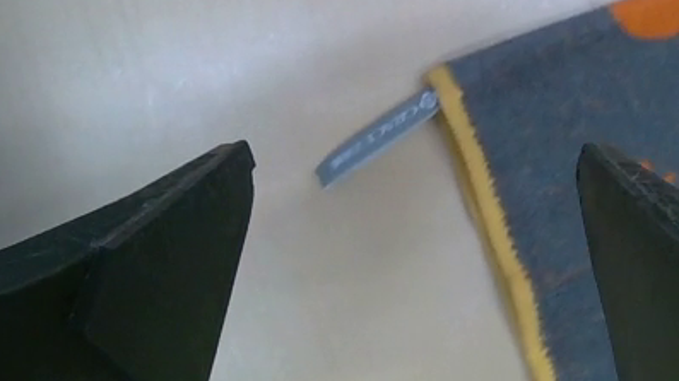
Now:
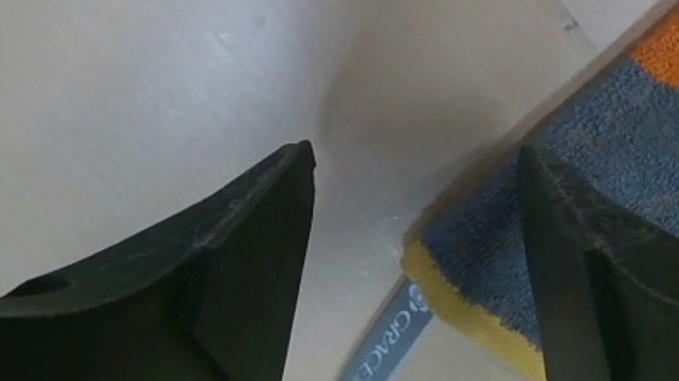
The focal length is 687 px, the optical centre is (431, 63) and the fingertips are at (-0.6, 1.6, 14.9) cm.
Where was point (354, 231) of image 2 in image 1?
[387, 60]
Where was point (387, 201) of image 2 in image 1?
[418, 46]
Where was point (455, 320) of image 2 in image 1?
[456, 130]
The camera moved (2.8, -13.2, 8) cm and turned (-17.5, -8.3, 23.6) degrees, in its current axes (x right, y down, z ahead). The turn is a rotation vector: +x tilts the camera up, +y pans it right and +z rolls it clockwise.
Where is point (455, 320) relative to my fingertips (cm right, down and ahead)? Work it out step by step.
Match in image 1: (456, 130)
Lens distortion: small
Corrected for the turn = (456, 130) rotated by (17.5, 8.3, -23.6) degrees = (538, -115)
Disparity in y = -115 - 320 = -435 px
Pixels from centre = -115 - 63 = -178 px
Depth = (focal length * move down - pixels from centre * move ahead) / disparity = (687 * (-13.2) - (-178) * 8) / (-435) = (-9068.4 - (-1424)) / (-435) = -7644.4 / (-435) = 17.6 cm
Right of the camera = (x - centre x) * depth / focal length = (455 - 431) * 17.6 / 687 = 0.6 cm
Down from the camera = (y - centre y) * depth / focal length = (320 - 63) * 17.6 / 687 = 6.6 cm
Offset = (right, down, depth) - fingertips = (0.6, 6.6, 17.6) - (-0.6, 1.6, 14.9) = (1.2, 5.0, 2.7) cm
Would the fingertips close on that exact spot? no
